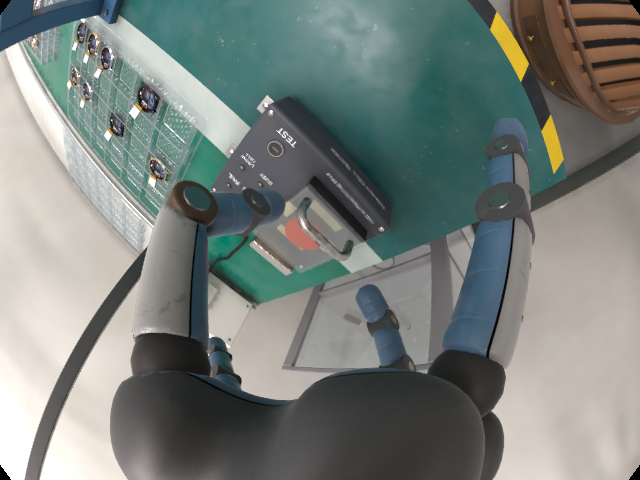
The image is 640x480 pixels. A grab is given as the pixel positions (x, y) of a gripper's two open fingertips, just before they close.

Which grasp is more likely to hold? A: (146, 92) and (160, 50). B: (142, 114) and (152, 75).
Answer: B

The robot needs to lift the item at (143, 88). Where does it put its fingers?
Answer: [[143, 75], [155, 119]]

